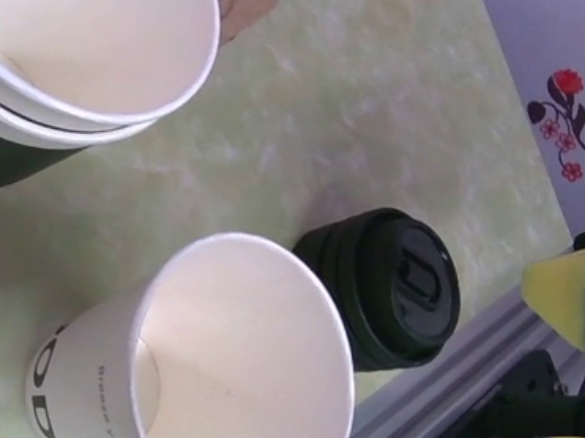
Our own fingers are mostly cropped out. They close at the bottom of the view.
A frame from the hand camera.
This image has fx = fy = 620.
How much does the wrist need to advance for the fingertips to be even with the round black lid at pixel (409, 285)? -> Approx. 201mm
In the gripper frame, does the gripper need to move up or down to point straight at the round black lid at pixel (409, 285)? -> Down
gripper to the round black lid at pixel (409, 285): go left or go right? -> Right
